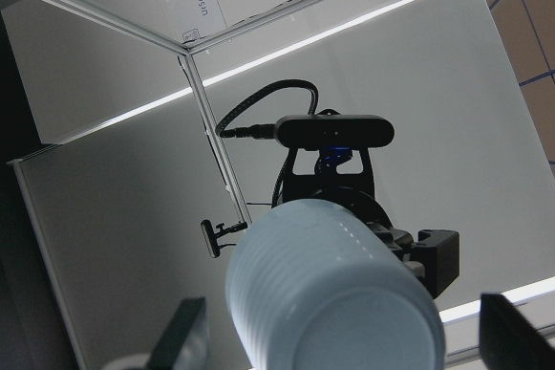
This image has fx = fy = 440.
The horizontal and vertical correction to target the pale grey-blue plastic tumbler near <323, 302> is 7 mm left and 8 mm up.
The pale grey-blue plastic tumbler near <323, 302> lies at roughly 145 mm from the camera.
